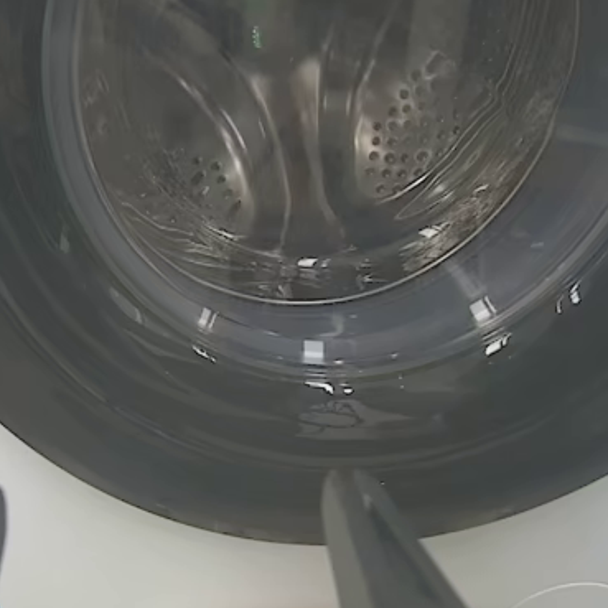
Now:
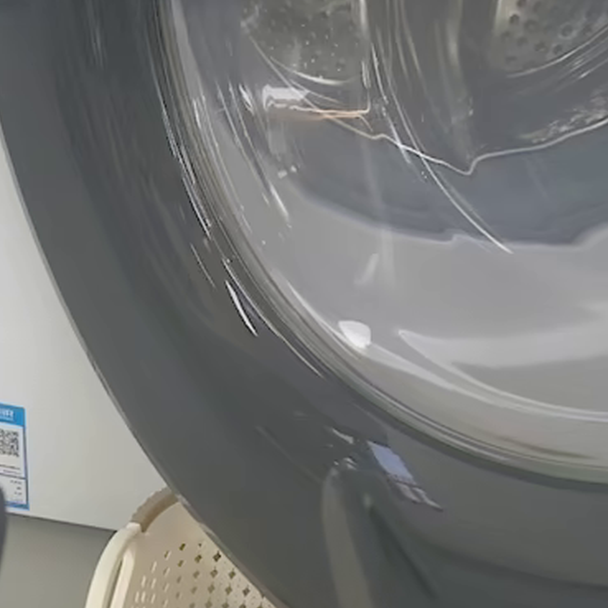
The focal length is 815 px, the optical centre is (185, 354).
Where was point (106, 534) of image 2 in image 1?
out of view
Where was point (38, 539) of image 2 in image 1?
out of view
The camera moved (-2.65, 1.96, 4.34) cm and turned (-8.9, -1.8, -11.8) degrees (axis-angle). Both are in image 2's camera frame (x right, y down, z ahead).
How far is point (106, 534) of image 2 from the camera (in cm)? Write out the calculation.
Same point in image 1: out of view, so can't triangulate
Estimated depth ~ 60.6 cm
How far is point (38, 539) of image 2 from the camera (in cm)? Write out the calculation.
Same point in image 1: out of view, so can't triangulate
Estimated depth ~ 60.2 cm
